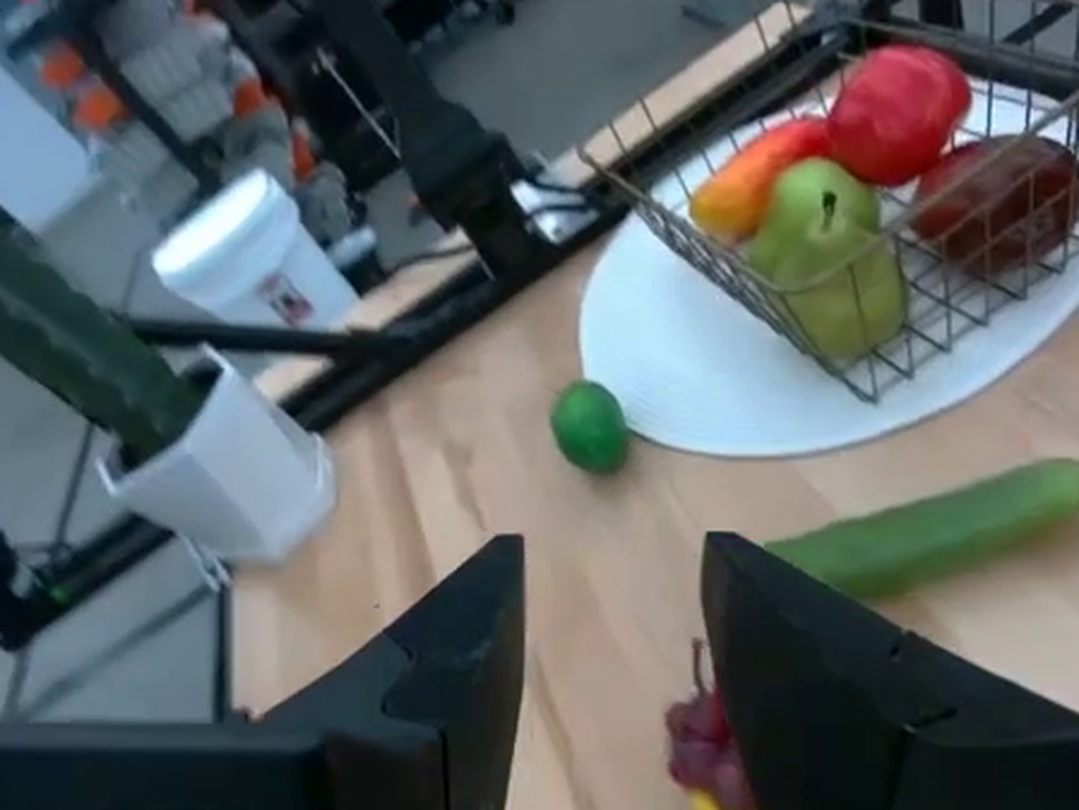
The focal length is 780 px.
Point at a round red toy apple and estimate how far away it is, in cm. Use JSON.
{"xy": [904, 99], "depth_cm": 45.1}
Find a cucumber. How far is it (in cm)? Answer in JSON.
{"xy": [873, 556], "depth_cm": 35.7}
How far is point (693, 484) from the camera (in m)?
0.479
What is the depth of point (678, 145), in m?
0.720
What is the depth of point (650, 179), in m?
0.707
